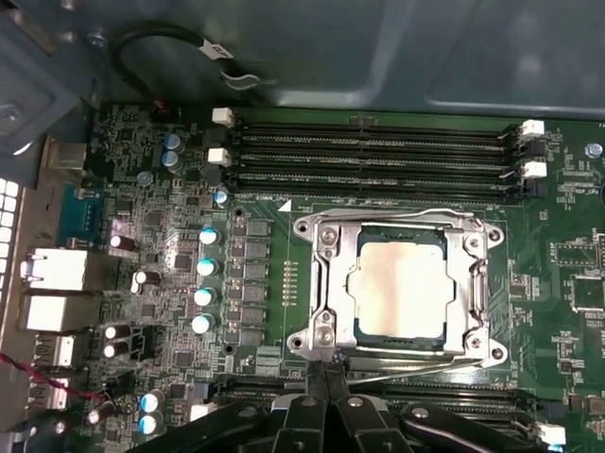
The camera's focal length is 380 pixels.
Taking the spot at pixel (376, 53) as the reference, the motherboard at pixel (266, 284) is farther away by 1.0 in.
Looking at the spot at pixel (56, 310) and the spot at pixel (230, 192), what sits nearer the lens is the spot at pixel (56, 310).
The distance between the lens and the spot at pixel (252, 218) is 7.4 in.
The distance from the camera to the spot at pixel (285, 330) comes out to 7.1 in.
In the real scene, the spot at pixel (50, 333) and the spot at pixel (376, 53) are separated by 7.4 in, point to point.
